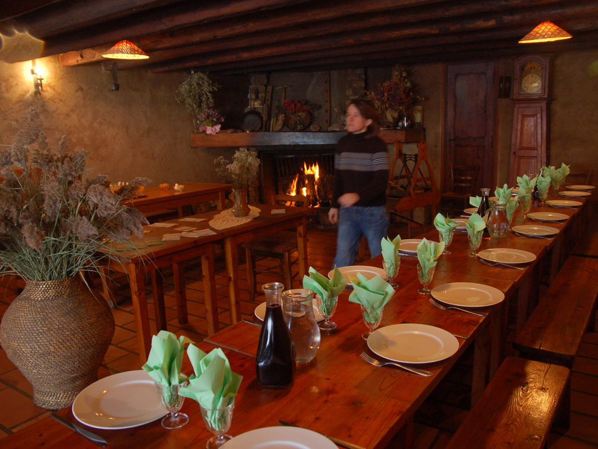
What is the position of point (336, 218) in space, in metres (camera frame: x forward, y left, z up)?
(3.50, -0.28, 0.05)

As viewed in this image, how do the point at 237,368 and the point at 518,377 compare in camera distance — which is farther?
the point at 518,377

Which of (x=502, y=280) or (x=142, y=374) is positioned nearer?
(x=142, y=374)

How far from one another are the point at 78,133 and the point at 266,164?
2.90 metres

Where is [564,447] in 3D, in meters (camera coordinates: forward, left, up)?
(2.16, -1.21, -1.01)

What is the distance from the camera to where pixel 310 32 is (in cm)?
477

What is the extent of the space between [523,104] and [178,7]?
14.8 ft

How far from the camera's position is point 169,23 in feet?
14.1

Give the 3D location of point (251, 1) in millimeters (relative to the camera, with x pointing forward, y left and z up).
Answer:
(3693, 366, 1735)

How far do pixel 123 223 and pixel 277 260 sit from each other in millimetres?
3557

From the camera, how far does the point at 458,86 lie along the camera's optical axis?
674cm

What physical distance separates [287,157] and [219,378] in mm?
6935

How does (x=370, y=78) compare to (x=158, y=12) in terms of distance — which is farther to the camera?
(x=370, y=78)

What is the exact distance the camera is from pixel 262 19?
14.4 feet

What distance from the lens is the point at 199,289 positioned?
14.7ft

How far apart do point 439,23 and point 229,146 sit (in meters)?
3.84

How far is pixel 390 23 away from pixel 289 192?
3564 millimetres

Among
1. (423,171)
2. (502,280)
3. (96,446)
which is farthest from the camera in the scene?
(423,171)

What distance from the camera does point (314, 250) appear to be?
5.79m

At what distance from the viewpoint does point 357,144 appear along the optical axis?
324 centimetres

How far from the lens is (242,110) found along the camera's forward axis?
8156 millimetres

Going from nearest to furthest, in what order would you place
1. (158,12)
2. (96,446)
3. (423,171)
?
(96,446), (158,12), (423,171)

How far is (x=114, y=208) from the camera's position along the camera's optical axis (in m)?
1.69
